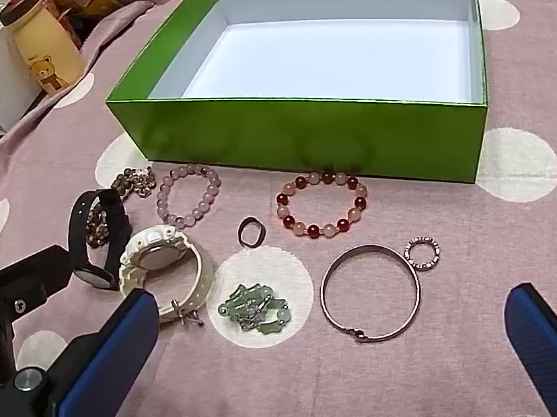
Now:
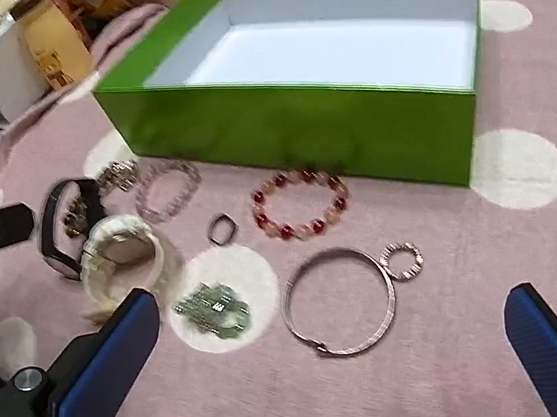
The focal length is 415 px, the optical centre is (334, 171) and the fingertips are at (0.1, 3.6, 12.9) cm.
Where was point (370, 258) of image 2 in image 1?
[395, 252]
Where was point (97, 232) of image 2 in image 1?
[133, 243]
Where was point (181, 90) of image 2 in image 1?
[199, 102]
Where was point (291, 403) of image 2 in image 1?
[337, 386]
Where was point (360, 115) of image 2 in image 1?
[370, 121]
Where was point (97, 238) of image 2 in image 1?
[133, 250]
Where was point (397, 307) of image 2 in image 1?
[421, 294]
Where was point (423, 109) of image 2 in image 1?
[432, 117]
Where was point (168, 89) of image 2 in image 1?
[186, 101]
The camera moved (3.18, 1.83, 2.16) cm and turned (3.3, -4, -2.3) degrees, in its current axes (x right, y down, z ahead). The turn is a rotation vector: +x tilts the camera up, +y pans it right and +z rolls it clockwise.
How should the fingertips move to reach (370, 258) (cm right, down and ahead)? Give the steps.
In image 1: (395, 252)
Lens distortion: small
Corrected for the turn = (395, 252) rotated by (-3.3, 4, 2.3) degrees = (422, 281)
Disparity in x = 422 - 370 = 52 px
Pixels from centre = 422 - 334 = 88 px
Depth = (focal length * move right - pixels from centre * move ahead) / disparity = (415 * 3.18 - 88 * 2.16) / 52 = (1319.7 - 190.08) / 52 = 1129.62 / 52 = 21.7 cm
Right of the camera: about 2.0 cm
Down from the camera: about 4.7 cm
From the fingertips = (right, down, depth) - fingertips = (2.0, 4.7, 21.7) - (0.1, 3.6, 12.9) = (1.9, 1.1, 8.8) cm
Would the fingertips close on that exact spot? no
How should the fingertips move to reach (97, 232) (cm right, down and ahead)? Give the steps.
In image 1: (133, 243)
Lens distortion: too large to triangulate
Depth by eye: about 22.5 cm
Right of the camera: about -14.6 cm
Down from the camera: about 3.8 cm
From the fingertips = (right, down, depth) - fingertips = (-14.6, 3.8, 22.5) - (0.1, 3.6, 12.9) = (-14.7, 0.2, 9.6) cm
Would the fingertips close on that exact spot? no
